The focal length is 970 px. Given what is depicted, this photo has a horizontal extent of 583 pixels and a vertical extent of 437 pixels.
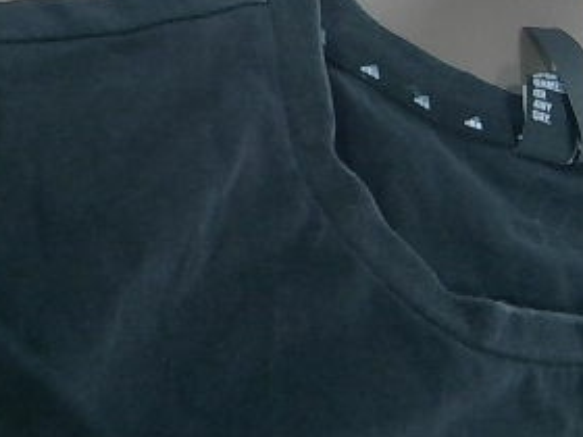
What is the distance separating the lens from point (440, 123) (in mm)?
315

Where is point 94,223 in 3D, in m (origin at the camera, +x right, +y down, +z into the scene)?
(-0.051, 0.001, 0.249)

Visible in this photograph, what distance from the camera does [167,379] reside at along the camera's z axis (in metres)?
0.251

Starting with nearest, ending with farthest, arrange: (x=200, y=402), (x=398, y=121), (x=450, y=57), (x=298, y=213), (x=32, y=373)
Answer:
(x=32, y=373) < (x=200, y=402) < (x=298, y=213) < (x=398, y=121) < (x=450, y=57)

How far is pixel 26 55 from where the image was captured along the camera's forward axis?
0.251m

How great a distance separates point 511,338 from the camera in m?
0.303

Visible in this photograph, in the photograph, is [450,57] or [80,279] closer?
[80,279]

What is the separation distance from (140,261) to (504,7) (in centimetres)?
17.0

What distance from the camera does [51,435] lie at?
0.762 feet

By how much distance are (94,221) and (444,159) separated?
118 mm

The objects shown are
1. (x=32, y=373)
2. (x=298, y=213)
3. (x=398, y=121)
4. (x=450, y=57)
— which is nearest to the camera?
(x=32, y=373)

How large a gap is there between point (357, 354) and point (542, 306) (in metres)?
0.072

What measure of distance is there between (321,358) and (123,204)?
0.070 m

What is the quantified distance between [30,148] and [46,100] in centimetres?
1.4

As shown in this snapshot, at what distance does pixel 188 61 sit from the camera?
269mm

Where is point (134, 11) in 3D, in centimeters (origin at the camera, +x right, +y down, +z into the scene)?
(-4.5, -5.9, 26.9)

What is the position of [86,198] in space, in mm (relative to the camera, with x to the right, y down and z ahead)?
(-53, -5, 250)

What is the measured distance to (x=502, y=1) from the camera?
1.125ft

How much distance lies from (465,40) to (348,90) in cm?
5.7

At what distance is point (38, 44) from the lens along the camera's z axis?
0.833ft

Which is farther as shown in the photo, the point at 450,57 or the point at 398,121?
the point at 450,57

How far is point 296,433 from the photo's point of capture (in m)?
0.265

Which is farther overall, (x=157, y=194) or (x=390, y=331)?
(x=390, y=331)
